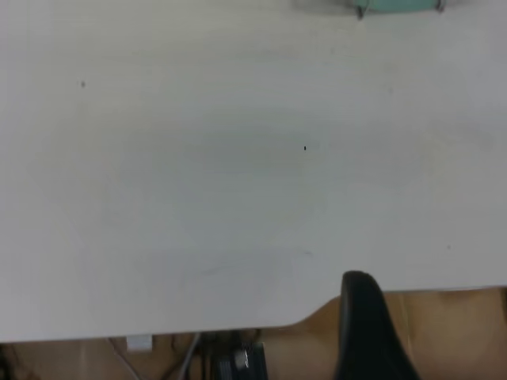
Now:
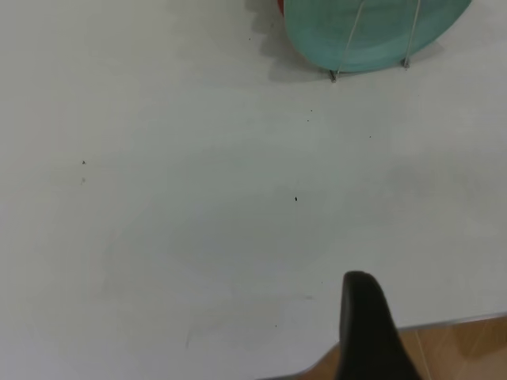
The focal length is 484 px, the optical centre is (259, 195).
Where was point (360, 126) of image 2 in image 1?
[383, 73]
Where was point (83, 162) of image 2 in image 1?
[83, 82]
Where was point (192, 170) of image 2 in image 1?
[199, 104]
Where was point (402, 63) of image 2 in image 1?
[436, 6]
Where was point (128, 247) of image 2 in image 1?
[128, 179]
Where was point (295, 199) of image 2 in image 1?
[305, 147]
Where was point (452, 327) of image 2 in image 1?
[445, 292]
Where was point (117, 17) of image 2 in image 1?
out of view
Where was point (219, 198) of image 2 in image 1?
[226, 137]
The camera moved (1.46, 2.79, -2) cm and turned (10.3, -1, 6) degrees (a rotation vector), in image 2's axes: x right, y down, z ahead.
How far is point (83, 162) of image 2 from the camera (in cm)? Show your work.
In image 1: (83, 82)
Lens distortion: small
Corrected for the turn = (83, 82) rotated by (-10.3, 1, -6) degrees = (90, 189)
Parallax in y = 189 - 162 = 27 px
Pixels from centre = 189 - 195 = -6 px
Depth = (focal length * move down - pixels from centre * move ahead) / parallax = (484 * 2.79 - (-6) * (-2)) / 27 = (1350.36 - 12) / 27 = 1338.36 / 27 = 49.6 cm
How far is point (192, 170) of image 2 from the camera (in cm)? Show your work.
In image 1: (199, 104)
Lens distortion: small
Corrected for the turn = (199, 104) rotated by (-10.3, 1, -6) degrees = (204, 198)
Parallax in y = 198 - 170 = 28 px
Pixels from centre = 198 - 195 = 3 px
Depth = (focal length * move down - pixels from centre * move ahead) / parallax = (484 * 2.79 - 3 * (-2)) / 28 = (1350.36 - (-6)) / 28 = 1356.36 / 28 = 48.4 cm
